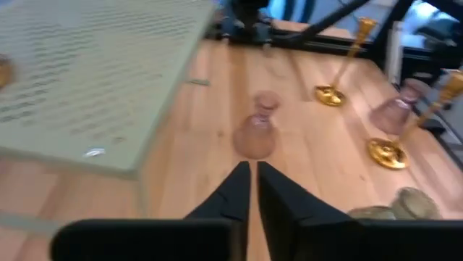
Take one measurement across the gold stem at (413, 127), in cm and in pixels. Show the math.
Real size ≈ 9.4 cm
Opposite edges: (395, 144), (440, 102)
Size in pixels = √((440 − 395)² + (144 − 102)²) = 62 px
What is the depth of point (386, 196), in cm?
35.1
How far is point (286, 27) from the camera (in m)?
0.687
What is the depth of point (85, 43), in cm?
24.9
